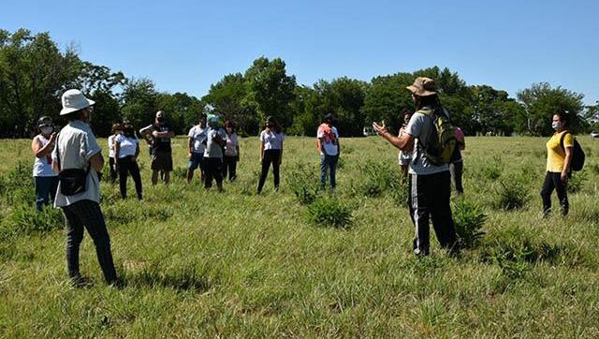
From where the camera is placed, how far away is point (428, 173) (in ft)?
17.1

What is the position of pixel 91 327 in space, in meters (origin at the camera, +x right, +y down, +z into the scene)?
(-1.51, 1.14, 3.62)

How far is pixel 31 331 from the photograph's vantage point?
3.52 metres

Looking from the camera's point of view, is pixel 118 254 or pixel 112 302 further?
pixel 118 254

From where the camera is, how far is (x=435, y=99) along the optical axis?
5.29m

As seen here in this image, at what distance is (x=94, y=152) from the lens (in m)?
4.47

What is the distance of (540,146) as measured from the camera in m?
37.1

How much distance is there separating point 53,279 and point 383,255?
330 centimetres

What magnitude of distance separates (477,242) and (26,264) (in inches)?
197

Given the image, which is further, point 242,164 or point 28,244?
point 242,164

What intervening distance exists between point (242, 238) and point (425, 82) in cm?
282

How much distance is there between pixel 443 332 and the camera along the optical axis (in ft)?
11.6

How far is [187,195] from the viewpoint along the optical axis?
10078 millimetres

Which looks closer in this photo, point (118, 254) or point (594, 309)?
point (594, 309)

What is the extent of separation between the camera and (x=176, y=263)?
16.6 feet

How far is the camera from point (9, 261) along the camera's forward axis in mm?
5363

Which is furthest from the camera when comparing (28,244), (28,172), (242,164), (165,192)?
(242,164)

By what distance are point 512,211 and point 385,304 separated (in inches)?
200

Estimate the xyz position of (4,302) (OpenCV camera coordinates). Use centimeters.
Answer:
(-237, 107, 400)

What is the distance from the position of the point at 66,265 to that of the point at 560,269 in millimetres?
4888

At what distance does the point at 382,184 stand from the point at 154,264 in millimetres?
6311

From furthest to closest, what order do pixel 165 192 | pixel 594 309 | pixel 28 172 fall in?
1. pixel 28 172
2. pixel 165 192
3. pixel 594 309

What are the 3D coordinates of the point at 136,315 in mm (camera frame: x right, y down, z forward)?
(-1266, 1128, 3861)
